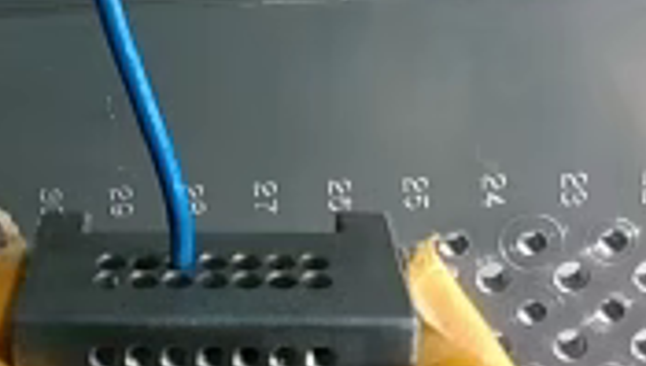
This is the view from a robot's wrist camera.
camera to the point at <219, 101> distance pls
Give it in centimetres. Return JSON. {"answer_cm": 29.2}
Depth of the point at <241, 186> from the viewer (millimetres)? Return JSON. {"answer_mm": 300}
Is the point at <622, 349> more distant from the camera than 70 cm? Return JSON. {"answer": false}
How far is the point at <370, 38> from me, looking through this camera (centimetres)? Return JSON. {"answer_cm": 28.6}
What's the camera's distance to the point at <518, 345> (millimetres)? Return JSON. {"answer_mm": 315}
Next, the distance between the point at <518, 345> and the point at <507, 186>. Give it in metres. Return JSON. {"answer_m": 0.046}
